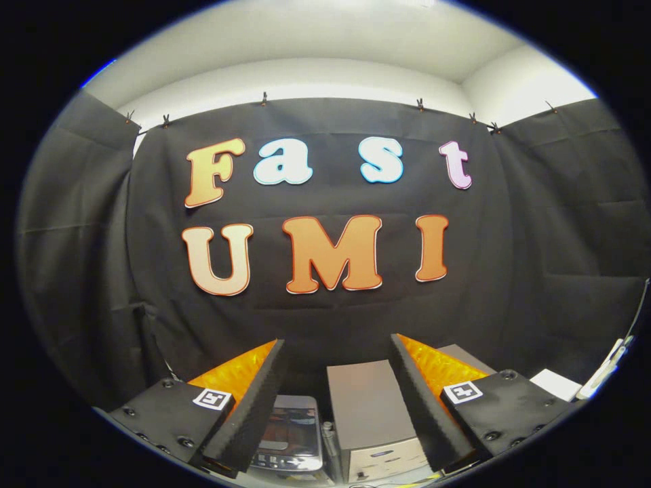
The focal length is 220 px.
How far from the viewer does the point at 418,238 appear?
943 mm

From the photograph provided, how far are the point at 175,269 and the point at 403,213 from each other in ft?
3.624

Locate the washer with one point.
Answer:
(371, 413)

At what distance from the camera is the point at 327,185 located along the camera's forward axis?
0.916 meters

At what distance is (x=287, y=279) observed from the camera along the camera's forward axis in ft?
2.903

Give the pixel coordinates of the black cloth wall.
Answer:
(100, 270)

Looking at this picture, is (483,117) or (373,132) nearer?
(373,132)

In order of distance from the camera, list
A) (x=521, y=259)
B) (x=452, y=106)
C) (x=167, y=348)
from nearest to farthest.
(x=167, y=348)
(x=521, y=259)
(x=452, y=106)

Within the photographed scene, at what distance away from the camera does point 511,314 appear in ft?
3.142

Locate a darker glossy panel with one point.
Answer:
(292,434)

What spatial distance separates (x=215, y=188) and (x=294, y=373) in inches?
41.64

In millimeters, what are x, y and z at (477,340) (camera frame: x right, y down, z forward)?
(933, 691, 973)

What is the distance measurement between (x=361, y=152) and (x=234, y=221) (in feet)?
2.235

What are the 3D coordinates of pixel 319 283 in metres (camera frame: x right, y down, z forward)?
(-0.028, 0.189, 0.898)

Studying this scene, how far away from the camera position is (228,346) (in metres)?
0.850

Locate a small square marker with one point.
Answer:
(213, 398)

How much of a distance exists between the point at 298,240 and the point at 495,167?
4.530ft

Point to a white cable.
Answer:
(645, 295)

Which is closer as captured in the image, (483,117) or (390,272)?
(390,272)

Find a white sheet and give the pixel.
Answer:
[557,383]

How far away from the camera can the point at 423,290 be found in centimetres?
94.3

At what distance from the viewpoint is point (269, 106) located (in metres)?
0.901

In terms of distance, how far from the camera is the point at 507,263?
1.003 metres
